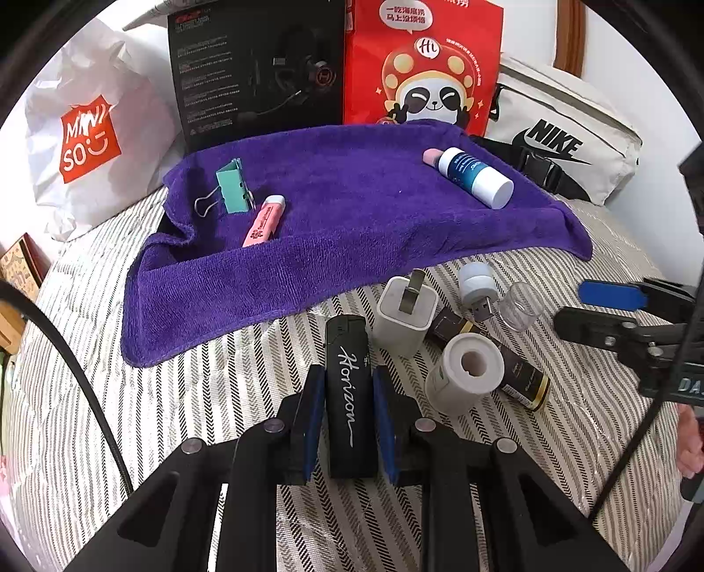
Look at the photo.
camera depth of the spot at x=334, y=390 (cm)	11.3
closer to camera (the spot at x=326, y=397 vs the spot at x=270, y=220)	spot at x=326, y=397
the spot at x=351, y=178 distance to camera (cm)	24.0
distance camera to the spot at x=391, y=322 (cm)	11.8
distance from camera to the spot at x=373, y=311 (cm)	15.2
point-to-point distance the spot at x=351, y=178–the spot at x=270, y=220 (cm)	10.5
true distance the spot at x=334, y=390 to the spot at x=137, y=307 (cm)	12.6
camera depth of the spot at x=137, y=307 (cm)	12.5
